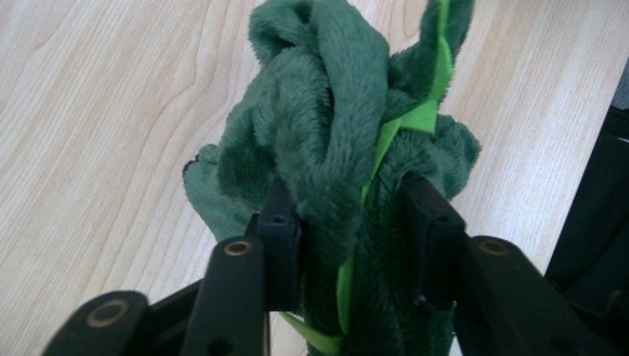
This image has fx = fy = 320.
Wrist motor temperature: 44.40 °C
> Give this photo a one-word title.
Grasp
> Estimate, in the real 3D scene, the distance from the green plush toy near 341,149 to the spot at pixel 51,282. [inches]
About 8.9 inches.
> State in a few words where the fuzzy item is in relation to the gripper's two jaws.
between the two jaws
> Q: distance between the spot at pixel 589,202 and the spot at pixel 448,281? [inches]
About 10.5 inches.
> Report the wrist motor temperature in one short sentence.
The wrist motor temperature is 44.40 °C.
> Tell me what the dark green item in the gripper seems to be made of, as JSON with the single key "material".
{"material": "plush fabric"}
